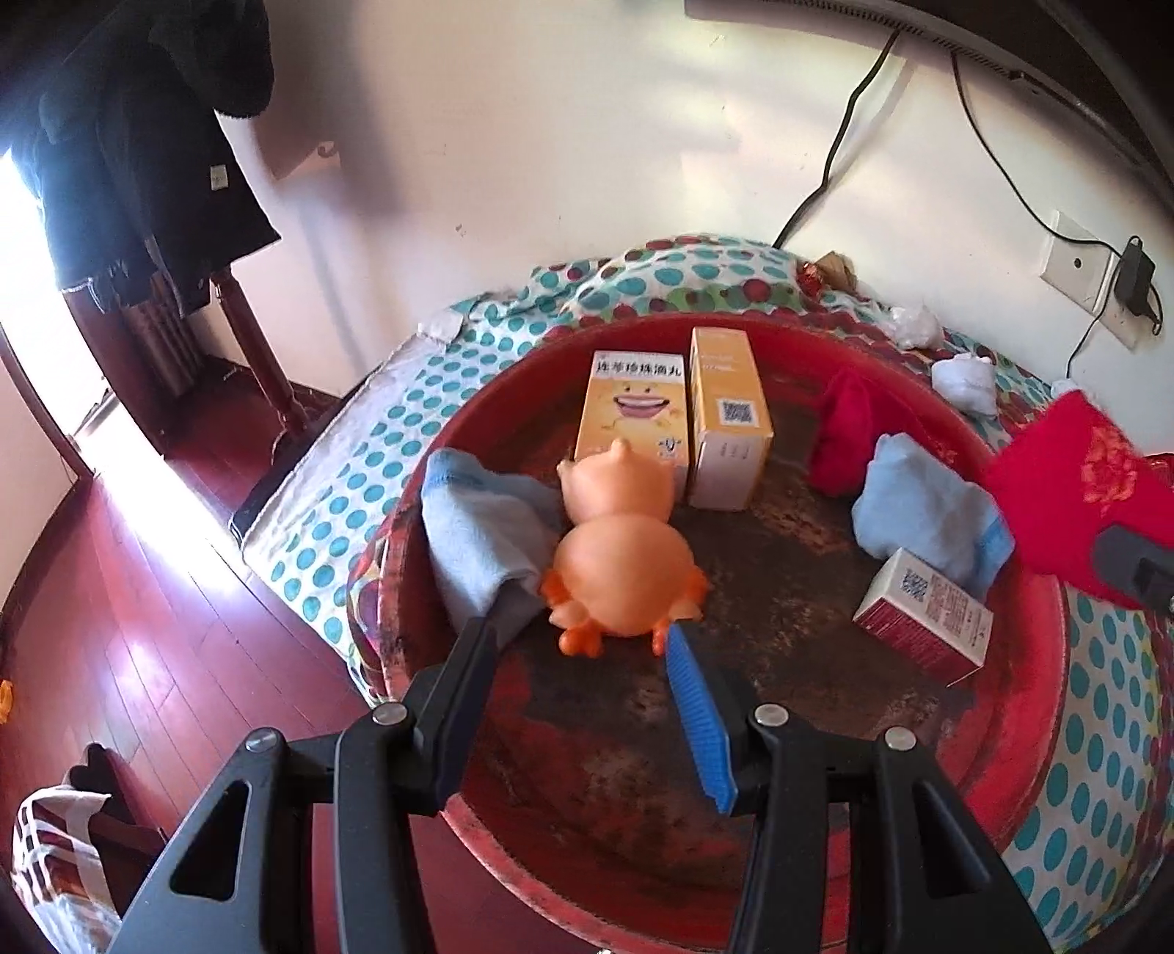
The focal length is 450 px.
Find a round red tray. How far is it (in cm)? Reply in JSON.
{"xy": [580, 803], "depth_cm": 13.5}
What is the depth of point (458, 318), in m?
0.593
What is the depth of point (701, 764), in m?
0.078
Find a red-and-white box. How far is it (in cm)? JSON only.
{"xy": [915, 610], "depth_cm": 14.0}
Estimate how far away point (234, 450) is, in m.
1.218
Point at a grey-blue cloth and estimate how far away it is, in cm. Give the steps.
Position in the image: (495, 528)
Endpoints: (427, 536), (550, 564)
Size in the image = sqrt((550 - 427)**2 + (564 - 536)**2) = 126 px
Actual size ~ 4.7 cm
Depth = focal length * actual size / size in the image = 450 * 4.7 / 126 = 16.8 cm
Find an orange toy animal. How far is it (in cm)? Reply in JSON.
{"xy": [625, 574], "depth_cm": 14.8}
